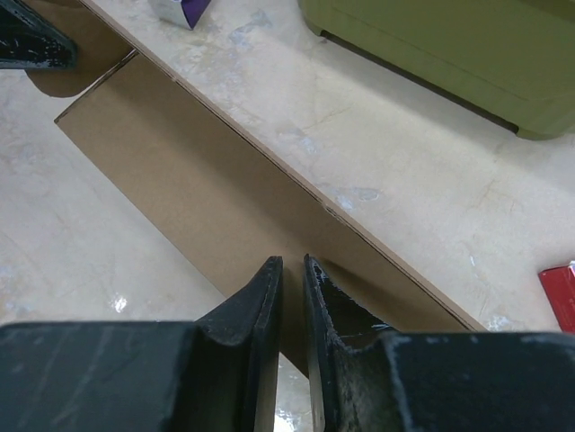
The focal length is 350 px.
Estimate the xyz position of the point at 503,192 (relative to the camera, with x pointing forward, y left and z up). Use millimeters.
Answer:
(342, -204, 29)

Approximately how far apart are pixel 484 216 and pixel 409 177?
0.08 metres

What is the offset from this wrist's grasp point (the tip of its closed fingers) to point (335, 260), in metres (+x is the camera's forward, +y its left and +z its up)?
(0.004, -0.019, 0.001)

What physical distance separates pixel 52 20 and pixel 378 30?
273mm

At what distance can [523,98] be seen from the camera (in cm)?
30.2

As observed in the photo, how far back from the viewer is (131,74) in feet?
0.58

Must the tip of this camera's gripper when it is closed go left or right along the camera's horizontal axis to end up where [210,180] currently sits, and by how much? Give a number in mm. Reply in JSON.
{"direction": "left", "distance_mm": 37}

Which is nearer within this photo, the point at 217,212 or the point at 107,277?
the point at 217,212

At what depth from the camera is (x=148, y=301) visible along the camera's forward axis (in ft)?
1.08

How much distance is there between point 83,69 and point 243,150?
0.290 ft

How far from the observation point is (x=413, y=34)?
31.1cm

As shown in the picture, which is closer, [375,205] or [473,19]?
[473,19]

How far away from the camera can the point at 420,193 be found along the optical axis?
34.5 centimetres

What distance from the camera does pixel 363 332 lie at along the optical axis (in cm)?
7.4

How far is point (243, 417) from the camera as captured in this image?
67 millimetres

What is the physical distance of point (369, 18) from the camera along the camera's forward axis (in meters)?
0.32

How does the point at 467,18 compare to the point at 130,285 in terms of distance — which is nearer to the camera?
the point at 467,18

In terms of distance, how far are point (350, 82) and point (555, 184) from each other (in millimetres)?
229

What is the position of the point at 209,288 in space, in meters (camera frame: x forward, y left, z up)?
(0.329, 0.079, -0.062)

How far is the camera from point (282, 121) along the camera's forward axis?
37.3 cm

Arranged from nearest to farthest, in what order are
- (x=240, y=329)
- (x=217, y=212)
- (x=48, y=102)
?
(x=240, y=329) < (x=217, y=212) < (x=48, y=102)

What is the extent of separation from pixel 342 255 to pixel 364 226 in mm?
190

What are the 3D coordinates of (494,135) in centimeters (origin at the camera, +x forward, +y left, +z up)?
(35.8, -20.5, 8.8)

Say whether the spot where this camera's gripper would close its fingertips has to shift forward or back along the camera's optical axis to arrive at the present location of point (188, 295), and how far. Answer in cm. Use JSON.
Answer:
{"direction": "forward", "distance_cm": 17.9}

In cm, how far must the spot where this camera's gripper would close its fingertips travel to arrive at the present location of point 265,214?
2.6

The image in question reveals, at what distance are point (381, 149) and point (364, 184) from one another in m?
0.04

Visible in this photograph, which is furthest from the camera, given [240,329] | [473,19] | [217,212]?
[473,19]
